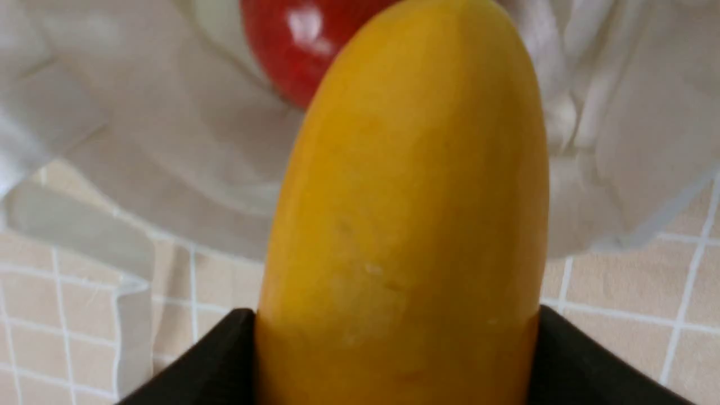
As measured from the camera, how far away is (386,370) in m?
0.087

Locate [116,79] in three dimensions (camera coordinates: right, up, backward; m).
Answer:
(-0.084, 0.044, -0.169)

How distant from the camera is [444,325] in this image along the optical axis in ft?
0.286

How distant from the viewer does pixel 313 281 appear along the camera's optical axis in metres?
0.091

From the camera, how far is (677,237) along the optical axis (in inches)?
8.34

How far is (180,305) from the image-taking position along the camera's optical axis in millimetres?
290

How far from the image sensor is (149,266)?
25.3 centimetres

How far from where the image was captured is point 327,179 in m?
0.094

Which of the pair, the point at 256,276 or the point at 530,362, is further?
the point at 256,276

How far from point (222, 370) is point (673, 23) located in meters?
0.198

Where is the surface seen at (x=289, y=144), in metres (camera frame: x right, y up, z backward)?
(-0.035, 0.030, -0.224)

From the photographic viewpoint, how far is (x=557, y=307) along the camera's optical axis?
0.234m

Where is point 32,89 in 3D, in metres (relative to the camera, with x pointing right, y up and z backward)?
(-0.098, 0.036, -0.148)

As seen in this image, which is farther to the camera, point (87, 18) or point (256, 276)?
point (256, 276)

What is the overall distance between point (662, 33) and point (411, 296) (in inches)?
6.67

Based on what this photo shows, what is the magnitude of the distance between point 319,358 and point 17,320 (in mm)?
331

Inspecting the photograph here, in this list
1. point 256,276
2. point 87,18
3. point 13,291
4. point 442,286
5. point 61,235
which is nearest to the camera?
point 442,286

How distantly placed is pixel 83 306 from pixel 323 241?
0.926ft

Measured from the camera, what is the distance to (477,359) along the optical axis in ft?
0.293

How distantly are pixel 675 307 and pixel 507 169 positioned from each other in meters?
0.173

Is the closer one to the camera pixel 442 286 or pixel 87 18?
pixel 442 286

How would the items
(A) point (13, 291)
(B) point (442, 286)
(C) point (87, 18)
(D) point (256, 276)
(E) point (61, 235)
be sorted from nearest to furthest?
(B) point (442, 286), (C) point (87, 18), (E) point (61, 235), (D) point (256, 276), (A) point (13, 291)

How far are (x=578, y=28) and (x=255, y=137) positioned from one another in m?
0.134
